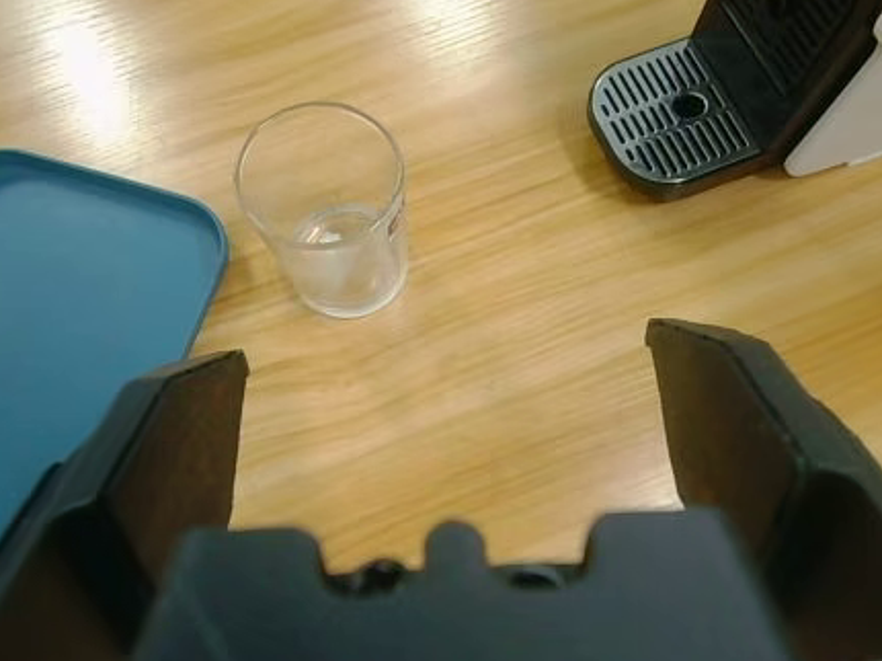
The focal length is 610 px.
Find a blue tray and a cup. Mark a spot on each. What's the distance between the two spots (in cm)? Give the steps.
Blue tray: at (48, 282), depth ≈ 33.5 cm
Cup: at (323, 173), depth ≈ 33.2 cm
Offset across the image ≈ 16.3 cm
Depth offset = 33.5 − 33.2 = 0.3 cm
Distance = √(offset across the image² + depth offset²) = √(16.3² + 0.3²) = 16.3 cm
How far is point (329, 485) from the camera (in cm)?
30.9
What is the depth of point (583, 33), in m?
0.381
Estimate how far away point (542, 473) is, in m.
0.310
